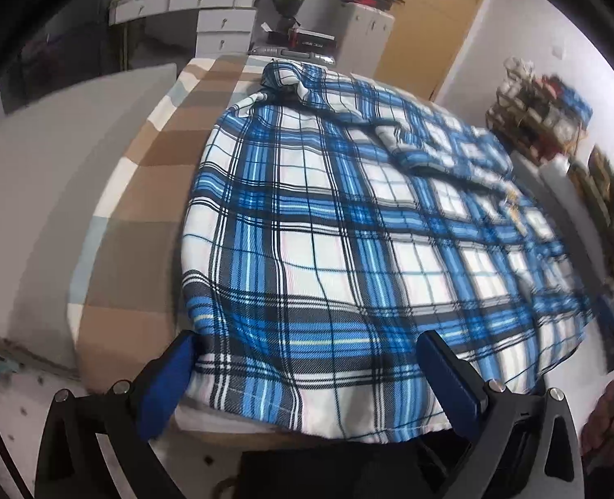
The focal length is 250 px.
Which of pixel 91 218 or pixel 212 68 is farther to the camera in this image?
pixel 212 68

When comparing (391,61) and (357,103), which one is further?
(391,61)

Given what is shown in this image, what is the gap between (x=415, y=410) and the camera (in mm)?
99

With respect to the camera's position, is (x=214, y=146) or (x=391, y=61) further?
(x=391, y=61)

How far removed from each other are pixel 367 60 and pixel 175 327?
1.626m

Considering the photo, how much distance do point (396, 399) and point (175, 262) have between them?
13.4 centimetres

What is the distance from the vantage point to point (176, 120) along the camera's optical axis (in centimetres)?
20.6

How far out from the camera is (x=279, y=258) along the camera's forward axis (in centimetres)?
13.9

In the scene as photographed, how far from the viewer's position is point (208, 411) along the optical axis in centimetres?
8.7

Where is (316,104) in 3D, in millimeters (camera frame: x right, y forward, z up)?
(10, 244, 157)

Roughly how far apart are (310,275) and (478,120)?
7.046 ft

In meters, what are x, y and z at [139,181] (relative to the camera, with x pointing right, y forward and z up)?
(-0.120, 0.149, 0.050)

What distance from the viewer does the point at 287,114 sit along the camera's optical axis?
237mm

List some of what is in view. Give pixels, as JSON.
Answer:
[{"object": "cluttered shelf", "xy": [542, 113]}]

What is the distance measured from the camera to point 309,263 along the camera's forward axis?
141 mm

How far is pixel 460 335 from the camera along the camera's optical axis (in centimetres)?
13.5

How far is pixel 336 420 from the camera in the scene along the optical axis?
93 millimetres

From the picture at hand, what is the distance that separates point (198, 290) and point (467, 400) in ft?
0.377
